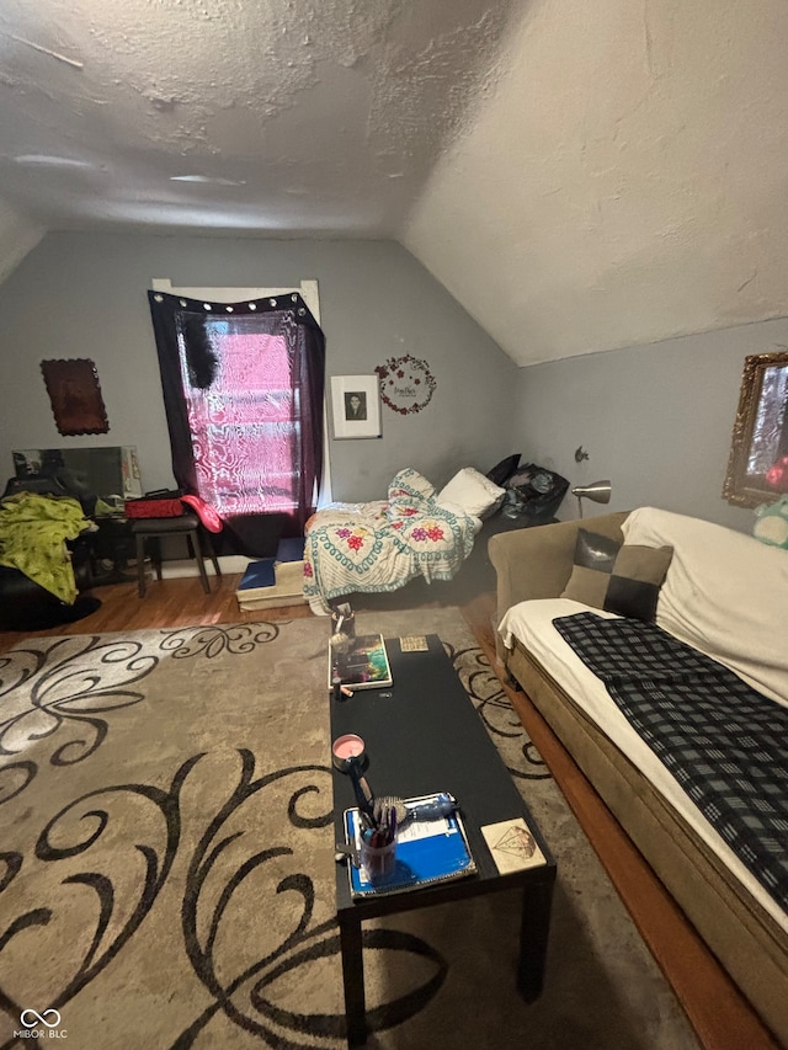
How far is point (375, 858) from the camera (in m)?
0.919
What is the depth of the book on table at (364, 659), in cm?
167.9
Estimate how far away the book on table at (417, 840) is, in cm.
96.3
